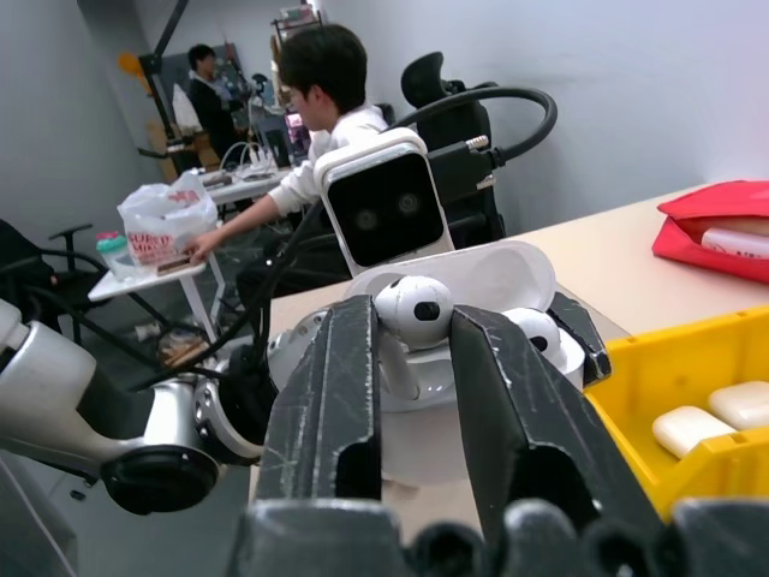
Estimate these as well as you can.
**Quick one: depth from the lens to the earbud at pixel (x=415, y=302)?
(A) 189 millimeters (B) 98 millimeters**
(B) 98 millimeters

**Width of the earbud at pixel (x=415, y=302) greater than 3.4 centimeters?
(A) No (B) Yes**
(A) No

